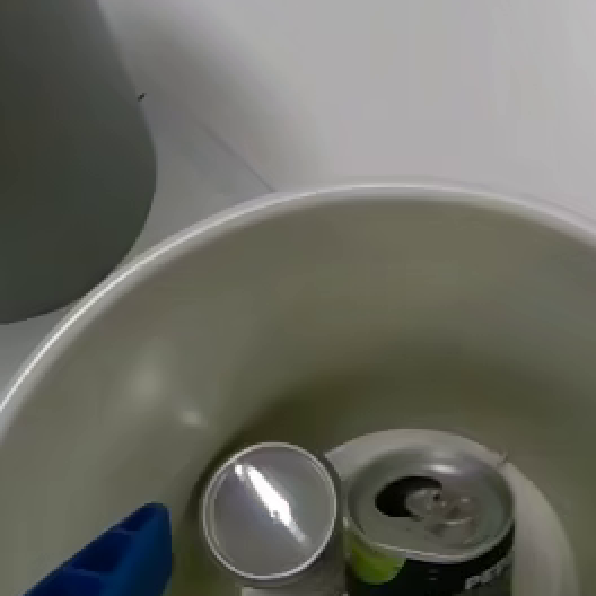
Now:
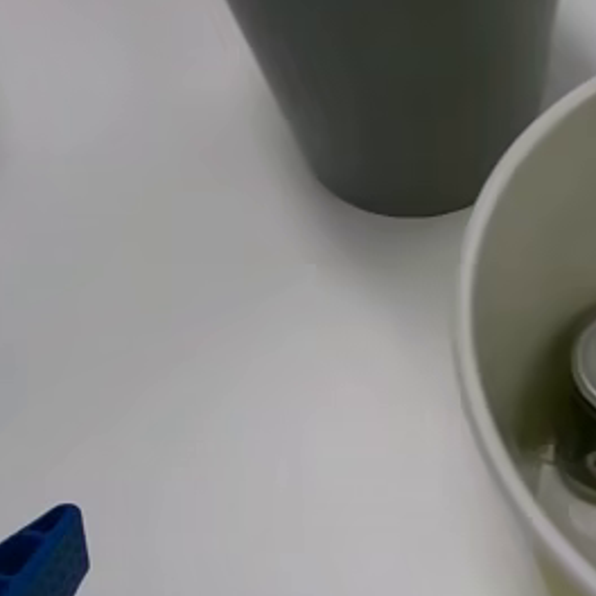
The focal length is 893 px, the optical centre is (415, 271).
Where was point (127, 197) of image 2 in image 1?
out of view
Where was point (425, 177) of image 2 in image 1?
[3, 300]
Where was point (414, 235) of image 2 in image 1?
[23, 356]
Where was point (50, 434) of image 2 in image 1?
out of view
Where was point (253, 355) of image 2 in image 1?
out of view
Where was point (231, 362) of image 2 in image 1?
out of view
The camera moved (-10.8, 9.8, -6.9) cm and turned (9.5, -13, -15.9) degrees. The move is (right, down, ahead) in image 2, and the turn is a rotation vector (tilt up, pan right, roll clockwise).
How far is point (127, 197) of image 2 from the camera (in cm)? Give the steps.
In image 1: out of view, so can't triangulate
Depth by eye ≈ 56.8 cm
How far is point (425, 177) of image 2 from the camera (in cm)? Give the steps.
In image 1: (3, 300)
Lens distortion: small
Corrected for the turn = (3, 300) rotated by (-9.5, 13, 15.9) degrees = (212, 361)
Parallax in x = 212 - 425 = -213 px
Pixels from centre = 212 - 415 = -203 px
Depth = (focal length * move right - pixels from centre * move ahead) / parallax = (893 * (-10.8) - (-203) * (-6.9)) / (-213) = (-9644.4 - 1400.7) / (-213) = -11045.1 / (-213) = 51.9 cm
